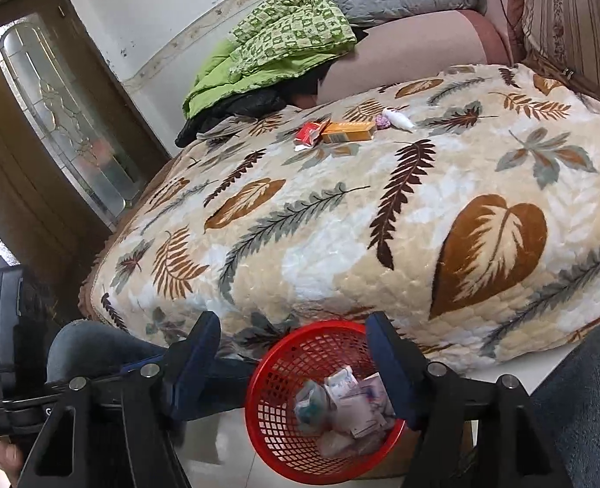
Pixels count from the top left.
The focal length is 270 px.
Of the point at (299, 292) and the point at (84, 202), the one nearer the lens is the point at (299, 292).
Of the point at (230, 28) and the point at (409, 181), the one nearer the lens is the point at (409, 181).
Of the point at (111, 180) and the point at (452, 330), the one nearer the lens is the point at (452, 330).
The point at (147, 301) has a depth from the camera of 43cm.
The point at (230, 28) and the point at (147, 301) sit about 118cm from each other.
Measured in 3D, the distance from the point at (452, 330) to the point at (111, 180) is 142cm.
